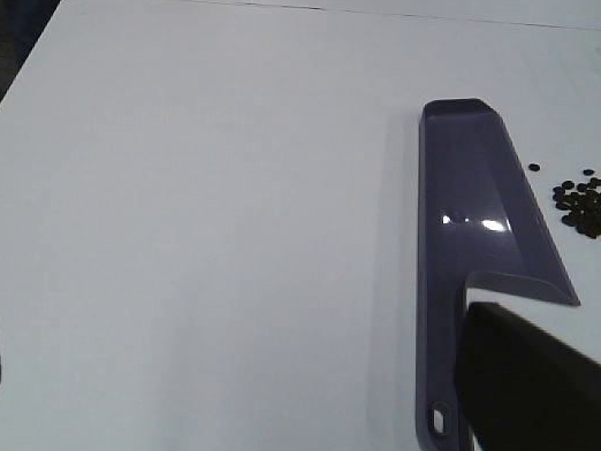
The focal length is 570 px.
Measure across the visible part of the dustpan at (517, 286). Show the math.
Physical size: about 10.9 cm
Edge pixels: (417, 285), (573, 287)
Apparent size = sqrt((573 - 417)^2 + (287 - 285)^2) = 156 px
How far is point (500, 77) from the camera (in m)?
0.574
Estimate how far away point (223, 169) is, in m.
0.483
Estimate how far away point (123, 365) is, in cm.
36.6
